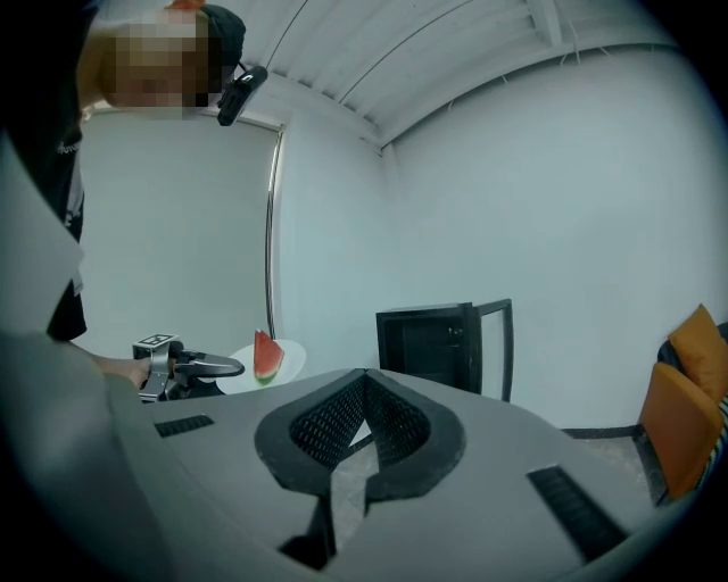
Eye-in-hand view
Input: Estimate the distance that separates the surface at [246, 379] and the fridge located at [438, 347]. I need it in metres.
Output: 0.776 metres
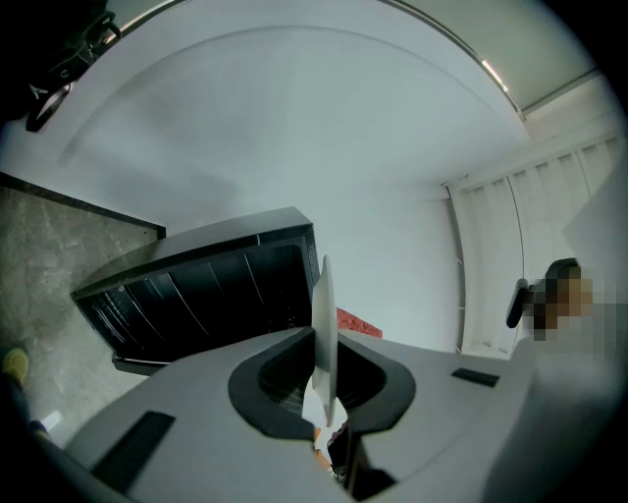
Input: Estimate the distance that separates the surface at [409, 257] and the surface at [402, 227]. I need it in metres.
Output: 0.253 metres
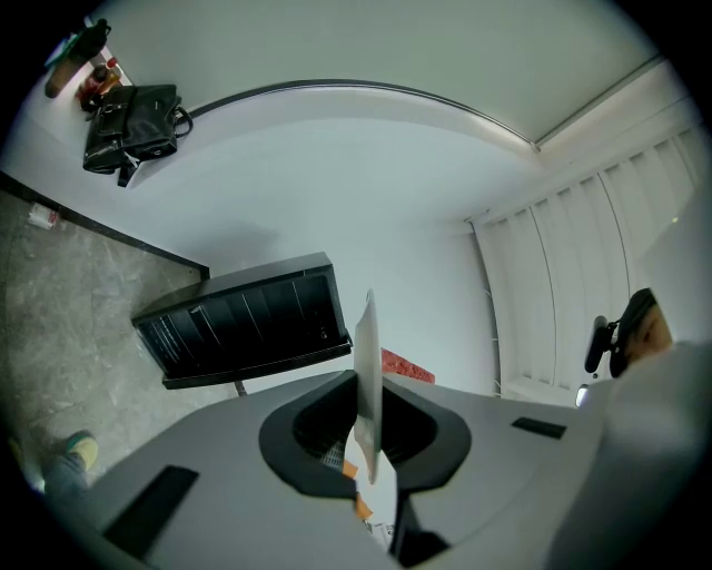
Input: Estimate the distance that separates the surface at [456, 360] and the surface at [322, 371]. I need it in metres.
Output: 1.369 metres
